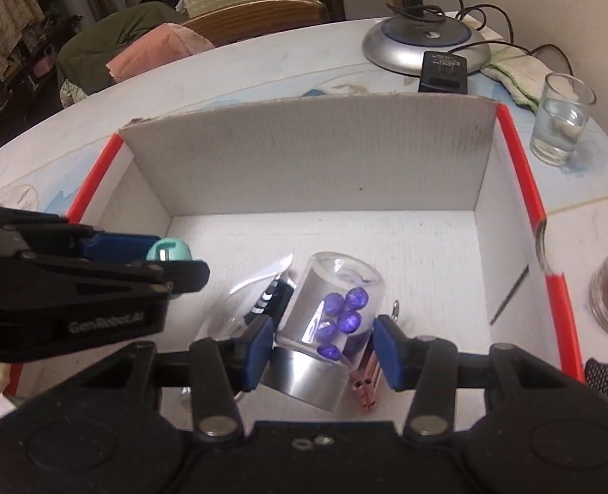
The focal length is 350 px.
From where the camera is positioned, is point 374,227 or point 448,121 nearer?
point 448,121

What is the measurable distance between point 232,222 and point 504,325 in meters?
0.231

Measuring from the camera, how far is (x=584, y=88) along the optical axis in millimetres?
227

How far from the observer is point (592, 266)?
0.221 m

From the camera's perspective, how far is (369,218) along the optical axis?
285mm

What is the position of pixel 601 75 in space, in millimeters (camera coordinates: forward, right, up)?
(312, 398, 232)

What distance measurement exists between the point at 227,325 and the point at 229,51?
473mm

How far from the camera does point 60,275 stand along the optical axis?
106mm

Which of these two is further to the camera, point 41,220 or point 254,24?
point 254,24

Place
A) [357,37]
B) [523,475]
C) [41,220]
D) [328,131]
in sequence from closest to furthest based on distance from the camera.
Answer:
[523,475] < [41,220] < [328,131] < [357,37]

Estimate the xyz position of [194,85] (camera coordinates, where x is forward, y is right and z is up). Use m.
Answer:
(0.476, -0.166, 0.238)

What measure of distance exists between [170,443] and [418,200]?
0.257 m

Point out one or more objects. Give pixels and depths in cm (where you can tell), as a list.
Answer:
- drinking glass (560, 120)
- pink tubes (366, 387)
- purple beads (345, 319): 13.1 cm

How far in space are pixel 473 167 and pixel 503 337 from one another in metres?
0.121

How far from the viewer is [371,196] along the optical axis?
0.903 feet

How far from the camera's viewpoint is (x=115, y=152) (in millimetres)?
241

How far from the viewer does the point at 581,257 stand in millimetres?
227

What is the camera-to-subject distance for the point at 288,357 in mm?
125
